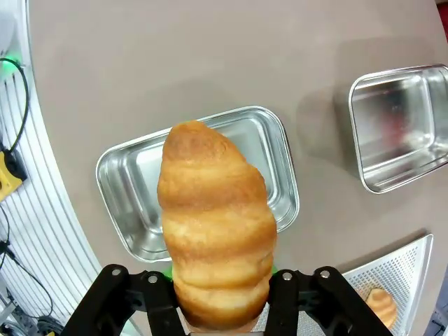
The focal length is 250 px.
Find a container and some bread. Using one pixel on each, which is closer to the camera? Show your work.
Container: at (128, 168), depth ≈ 27.3 cm
Bread: at (220, 229), depth ≈ 9.1 cm
Compare the depths: 9.1 < 27.3
Closer: bread
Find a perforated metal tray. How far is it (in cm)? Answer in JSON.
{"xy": [399, 272], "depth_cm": 33.9}
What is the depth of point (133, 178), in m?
0.28
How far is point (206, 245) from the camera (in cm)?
9.0
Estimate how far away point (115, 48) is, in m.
0.25
